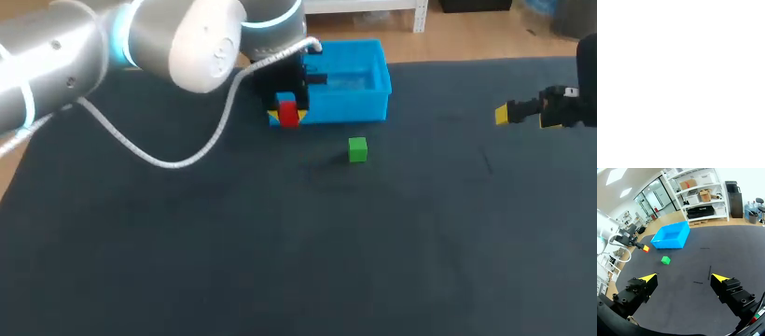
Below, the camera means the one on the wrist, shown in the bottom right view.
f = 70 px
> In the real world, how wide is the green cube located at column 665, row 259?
4.7 cm
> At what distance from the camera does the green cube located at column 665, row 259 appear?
35.6 cm
